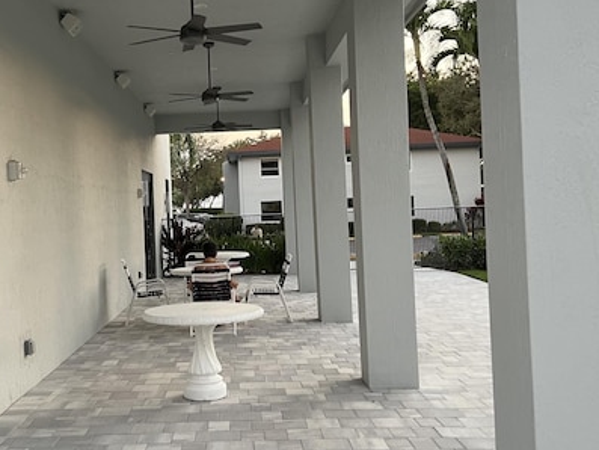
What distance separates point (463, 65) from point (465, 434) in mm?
17936

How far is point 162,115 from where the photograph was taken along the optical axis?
1350 cm

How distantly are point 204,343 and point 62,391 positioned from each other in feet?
3.92

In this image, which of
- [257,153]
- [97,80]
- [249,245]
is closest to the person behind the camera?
[97,80]

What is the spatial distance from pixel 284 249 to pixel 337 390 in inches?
364

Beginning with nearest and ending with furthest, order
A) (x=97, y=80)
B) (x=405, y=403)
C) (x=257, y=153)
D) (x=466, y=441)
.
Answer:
(x=466, y=441) < (x=405, y=403) < (x=97, y=80) < (x=257, y=153)

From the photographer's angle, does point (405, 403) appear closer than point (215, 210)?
Yes

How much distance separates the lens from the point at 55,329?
5.86m

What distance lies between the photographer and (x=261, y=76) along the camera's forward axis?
10.3 meters

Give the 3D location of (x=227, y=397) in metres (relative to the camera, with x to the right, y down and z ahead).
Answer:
(-0.52, 1.23, 4.88)

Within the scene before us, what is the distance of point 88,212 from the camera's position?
23.9 ft

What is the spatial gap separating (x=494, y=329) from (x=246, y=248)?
1236cm

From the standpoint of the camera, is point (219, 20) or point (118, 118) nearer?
point (219, 20)

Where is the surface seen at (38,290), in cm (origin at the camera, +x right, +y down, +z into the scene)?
(-213, 54, 542)

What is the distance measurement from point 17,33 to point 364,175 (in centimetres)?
288

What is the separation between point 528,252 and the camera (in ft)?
7.05

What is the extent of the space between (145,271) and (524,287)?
1048 centimetres

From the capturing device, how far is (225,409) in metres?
4.58

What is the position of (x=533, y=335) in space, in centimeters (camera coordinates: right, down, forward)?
(70, 33, 215)

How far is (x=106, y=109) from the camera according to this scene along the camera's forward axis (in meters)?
8.63

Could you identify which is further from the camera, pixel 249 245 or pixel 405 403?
pixel 249 245

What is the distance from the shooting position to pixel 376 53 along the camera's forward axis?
5104 mm

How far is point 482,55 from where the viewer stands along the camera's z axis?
253cm
